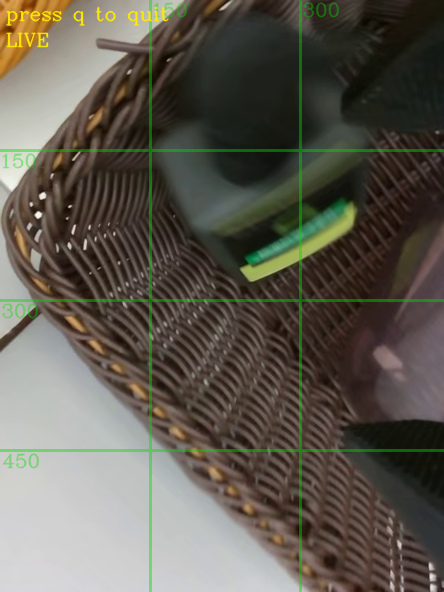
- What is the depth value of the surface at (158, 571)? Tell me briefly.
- 0.287m or so.
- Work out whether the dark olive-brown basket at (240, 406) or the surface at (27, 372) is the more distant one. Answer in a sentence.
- That would be the surface at (27, 372).
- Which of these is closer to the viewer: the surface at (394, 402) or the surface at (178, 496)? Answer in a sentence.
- The surface at (394, 402) is nearer.
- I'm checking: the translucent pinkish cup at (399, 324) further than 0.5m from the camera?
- no
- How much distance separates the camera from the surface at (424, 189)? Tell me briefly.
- Approximately 0.262m.
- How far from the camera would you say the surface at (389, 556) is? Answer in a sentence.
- The camera is 0.289m from the surface at (389, 556).
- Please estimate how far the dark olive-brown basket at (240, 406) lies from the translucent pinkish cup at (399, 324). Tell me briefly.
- ~0.084m
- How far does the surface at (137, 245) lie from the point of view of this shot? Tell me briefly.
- Approximately 0.240m.
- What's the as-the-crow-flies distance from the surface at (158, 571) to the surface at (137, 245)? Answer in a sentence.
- It's about 0.168m.
